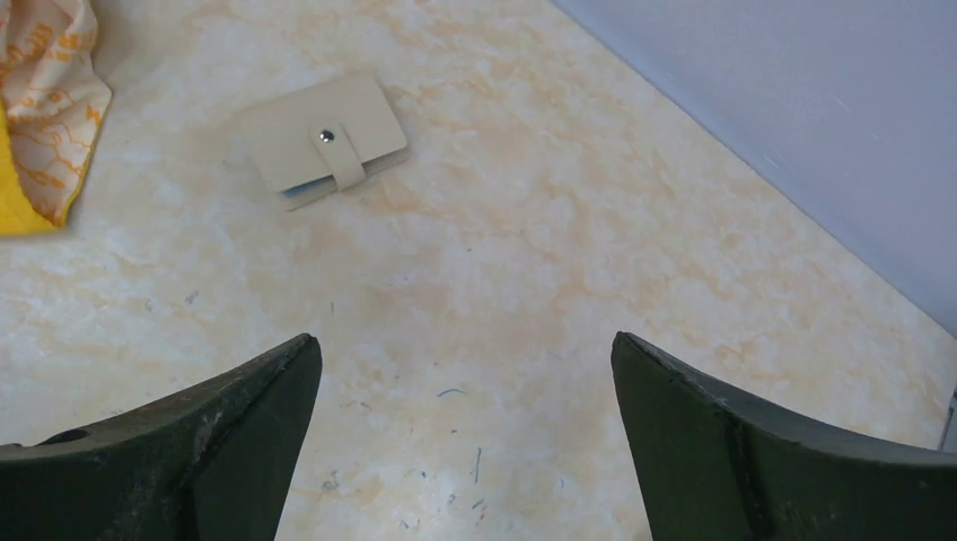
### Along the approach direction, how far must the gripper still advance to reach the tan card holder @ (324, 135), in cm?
21.8 centimetres

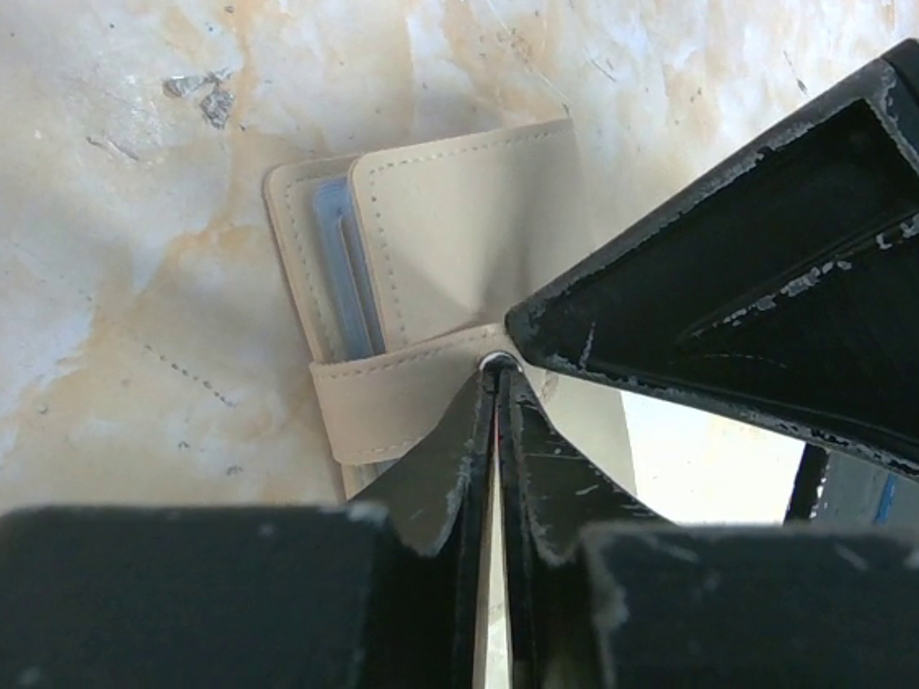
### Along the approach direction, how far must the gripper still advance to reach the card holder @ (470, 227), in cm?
3.5 centimetres

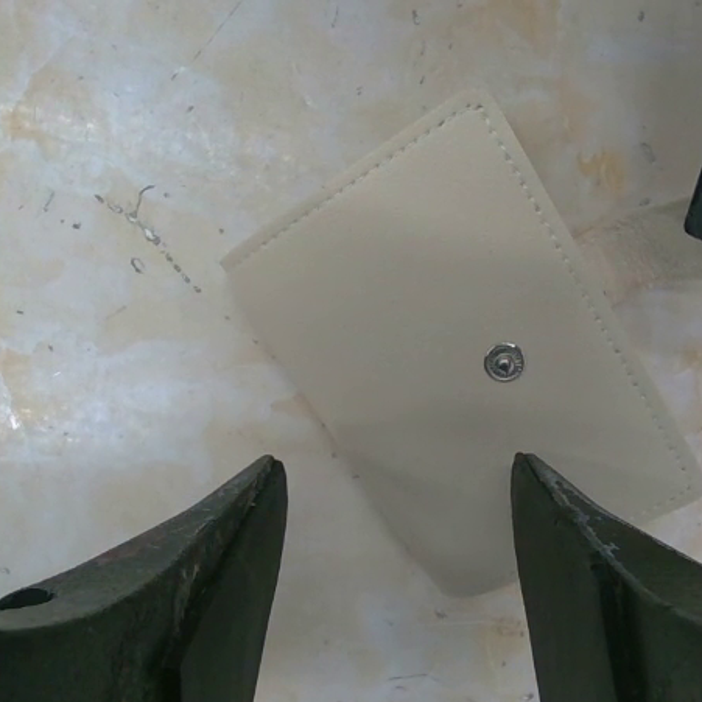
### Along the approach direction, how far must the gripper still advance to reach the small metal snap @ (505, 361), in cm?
2.1 centimetres

